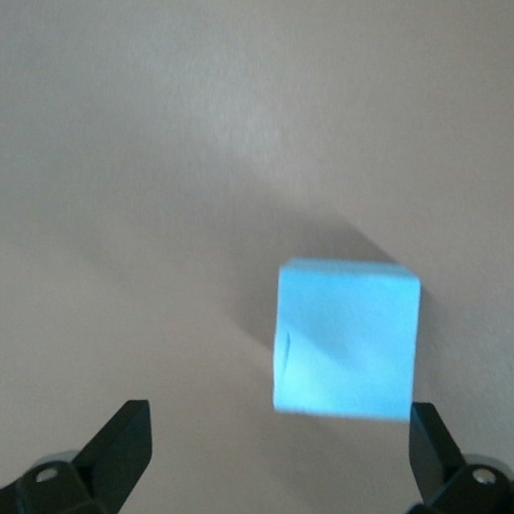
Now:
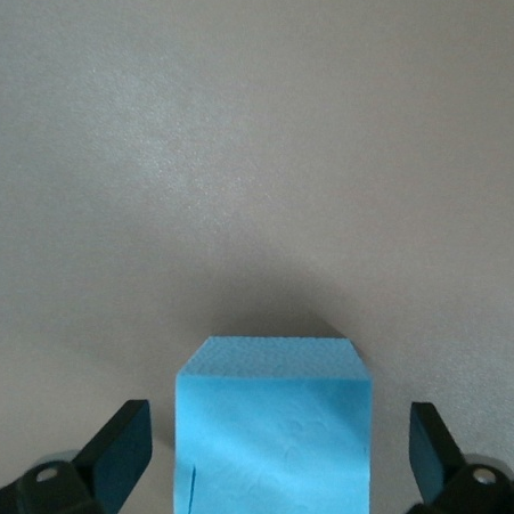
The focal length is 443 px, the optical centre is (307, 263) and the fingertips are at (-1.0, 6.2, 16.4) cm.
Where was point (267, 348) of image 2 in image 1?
[341, 265]
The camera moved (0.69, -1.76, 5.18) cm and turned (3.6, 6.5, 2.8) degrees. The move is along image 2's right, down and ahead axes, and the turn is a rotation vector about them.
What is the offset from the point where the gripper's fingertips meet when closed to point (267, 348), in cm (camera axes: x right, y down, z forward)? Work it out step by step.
Same point in image 1: (341, 265)
Lens distortion: small
With the camera's turn undone = (341, 265) rotated by (-3.6, -6.5, -2.8) degrees = (291, 292)
Parallax in y = 292 − 348 = -56 px
Pixels from centre = 292 − 263 = 29 px
Depth = (focal length × move down − pixels from centre × move ahead) ÷ parallax = (443 × (-1.76) − 29 × 5.18) ÷ (-56) = (-779.68 − 150.22) ÷ (-56) = -929.9 ÷ (-56) = 16.6 cm
Right of the camera = (x − centre x) × depth ÷ focal length = (267 − 307) × 16.6 ÷ 443 = -1.5 cm
Down from the camera = (y − centre y) × depth ÷ focal length = (348 − 263) × 16.6 ÷ 443 = 3.2 cm
From the fingertips = (right, down, depth) − fingertips = (-1.5, 3.2, 16.6) − (-1.0, 6.2, 16.4) = (-0.5, -3.0, 0.2) cm
Is that point where the fingertips would close? no
